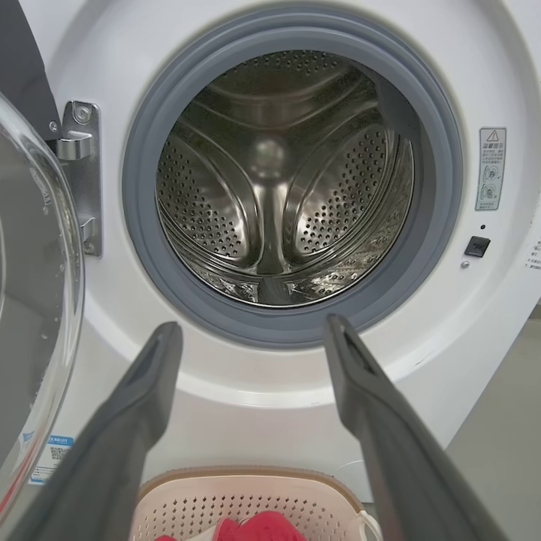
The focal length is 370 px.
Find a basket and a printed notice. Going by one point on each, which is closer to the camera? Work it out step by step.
Basket: pixel (191, 497), depth ~ 42.6 cm
Printed notice: pixel (491, 134), depth ~ 32.6 cm
Compare the depths: 32.6 < 42.6
Closer: printed notice
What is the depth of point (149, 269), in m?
0.361
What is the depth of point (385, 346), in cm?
42.8
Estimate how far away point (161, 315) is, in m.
0.388
